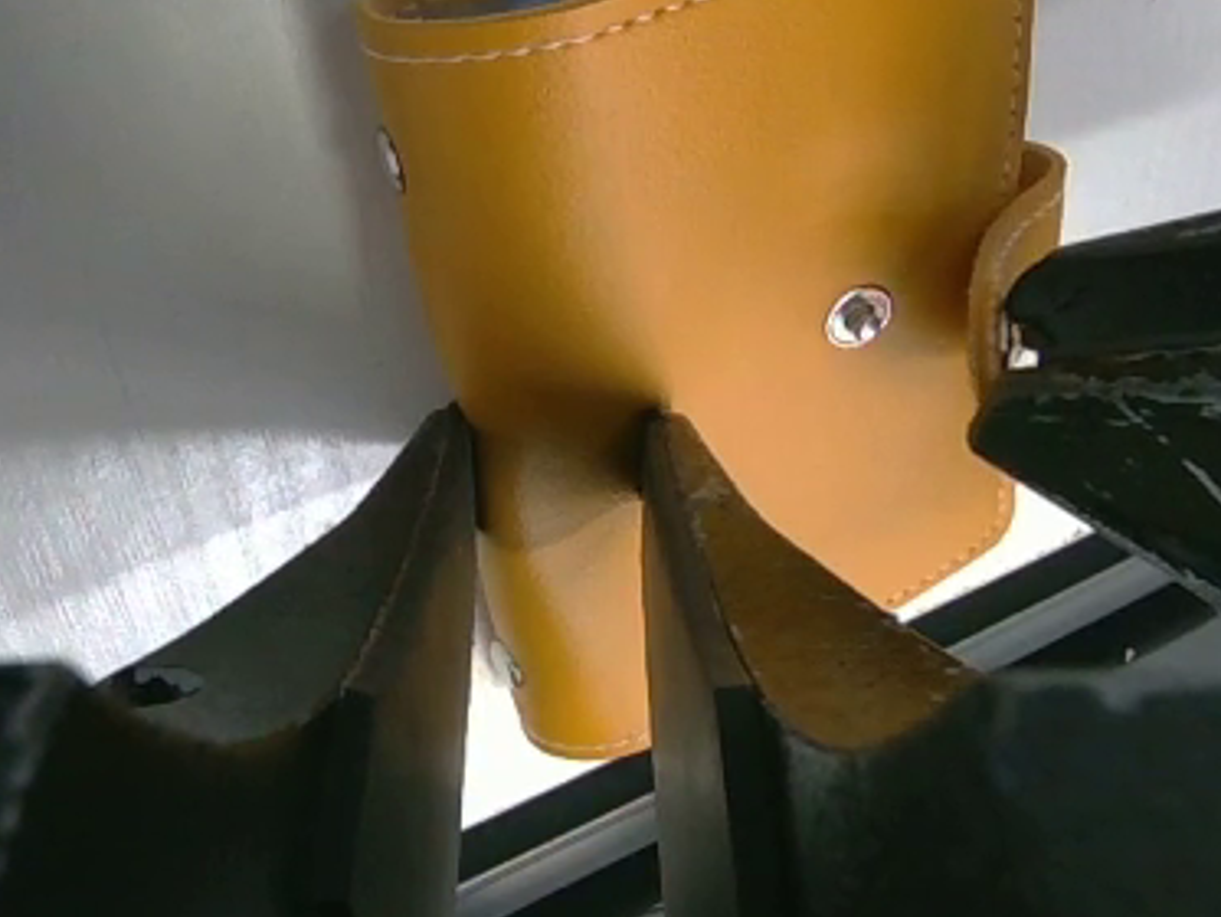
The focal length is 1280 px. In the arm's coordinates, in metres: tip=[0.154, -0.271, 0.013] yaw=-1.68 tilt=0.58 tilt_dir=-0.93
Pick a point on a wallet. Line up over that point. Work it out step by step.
Wallet: pixel (721, 181)
Spot straight below the gripper: (546, 437)
Error right in the image: about 0.015 m
Error up in the image: about 0.034 m
Image right, in the arm's axes = (cos(yaw), sin(yaw)) = (cos(-1.68), sin(-1.68)) = (-0.109, -0.994)
Image up, in the arm's axes = (-sin(yaw), cos(yaw)) = (0.994, -0.109)
Move = error right * image right + error up * image up = 0.015 * (-0.109, -0.994) + 0.034 * (0.994, -0.109) = (0.032, -0.019) m
New position = tip + move = (0.154, -0.271) + (0.032, -0.019) = (0.186, -0.290) m
Length of the move = sqrt(0.032^2 + (-0.019)^2) = 0.037 m
Lined up to begin with (within 0.02 m)? 0.037 >= 0.02, so no
